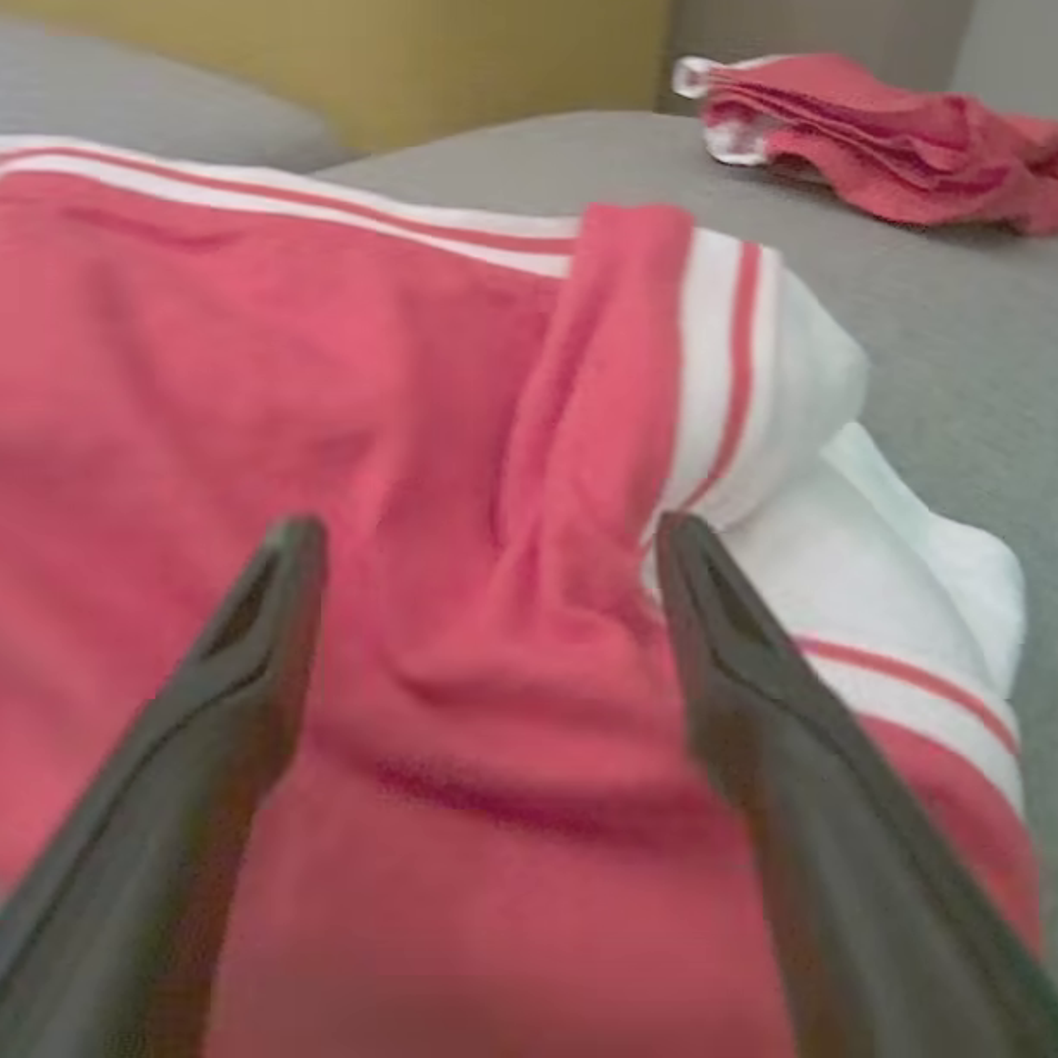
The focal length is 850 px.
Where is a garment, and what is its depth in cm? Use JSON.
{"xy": [936, 163], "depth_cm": 33.8}
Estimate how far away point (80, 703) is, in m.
0.101
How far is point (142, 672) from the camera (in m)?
0.105
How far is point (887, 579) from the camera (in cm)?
13.3
